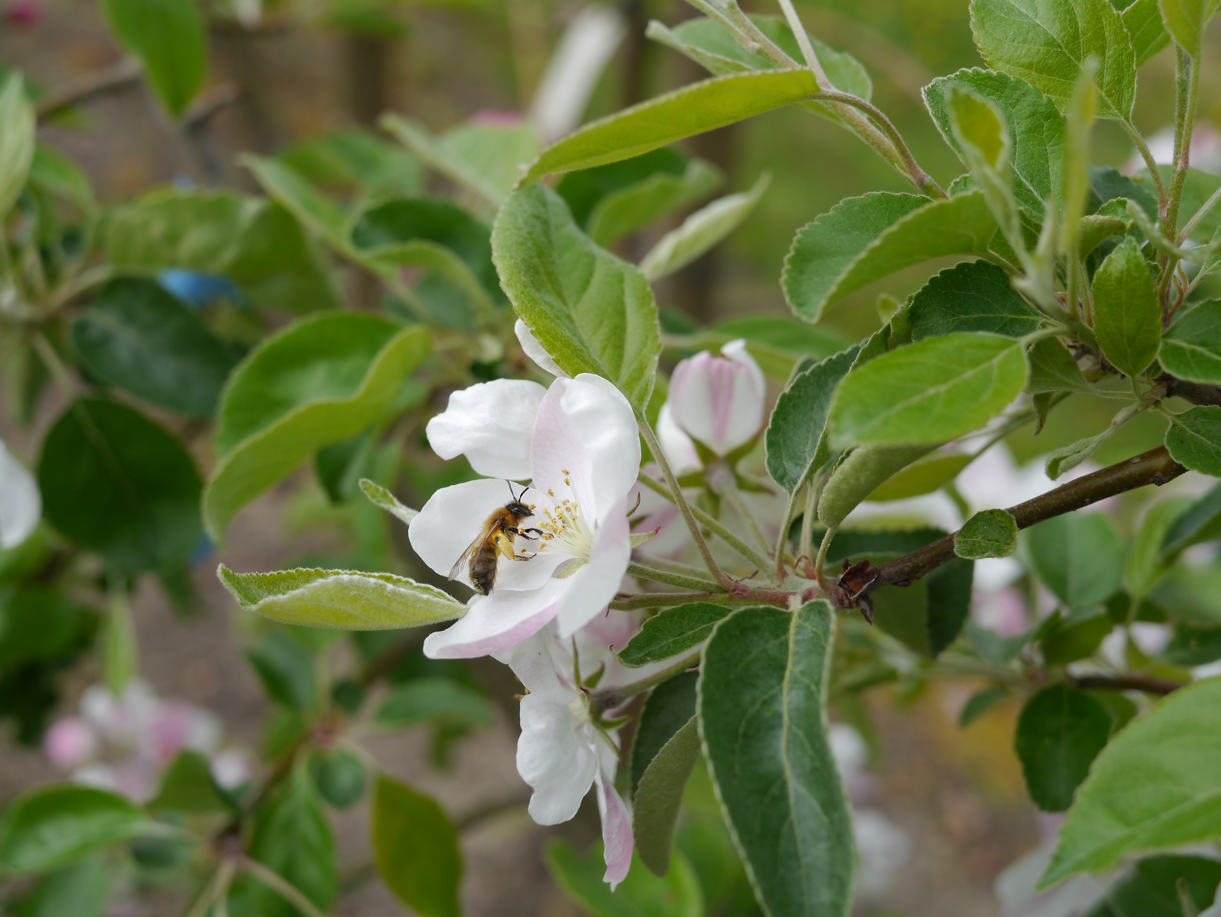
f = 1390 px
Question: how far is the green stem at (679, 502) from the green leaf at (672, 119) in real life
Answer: 4.9 centimeters

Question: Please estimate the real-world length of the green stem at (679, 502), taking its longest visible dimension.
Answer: 2.6 centimeters

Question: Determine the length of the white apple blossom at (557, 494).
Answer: 3.7 centimeters

